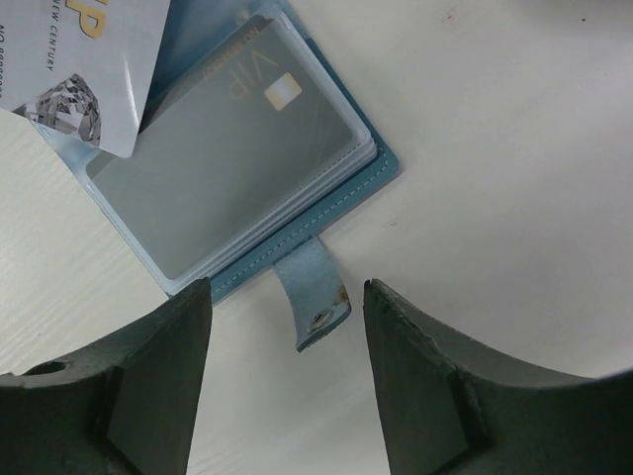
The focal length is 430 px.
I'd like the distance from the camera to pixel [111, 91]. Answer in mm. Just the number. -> 140
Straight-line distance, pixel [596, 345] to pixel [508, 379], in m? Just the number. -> 0.138
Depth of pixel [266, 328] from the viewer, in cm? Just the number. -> 17.6
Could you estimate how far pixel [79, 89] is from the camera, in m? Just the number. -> 0.139
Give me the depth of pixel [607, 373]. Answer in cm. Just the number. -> 17.7
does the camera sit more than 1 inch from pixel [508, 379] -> Yes.
